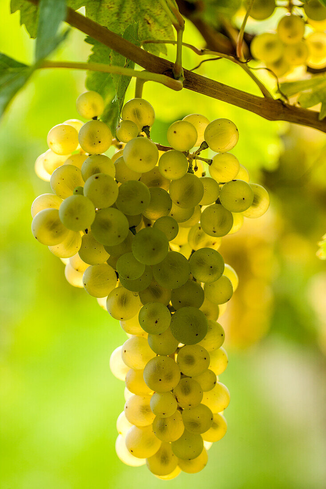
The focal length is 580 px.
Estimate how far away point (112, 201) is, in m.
0.229
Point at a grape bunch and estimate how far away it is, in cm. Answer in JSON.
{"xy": [151, 264], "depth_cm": 23.3}
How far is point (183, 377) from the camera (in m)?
0.255
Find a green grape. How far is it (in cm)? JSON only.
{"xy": [188, 325], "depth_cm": 23.7}
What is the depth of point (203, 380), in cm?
25.8
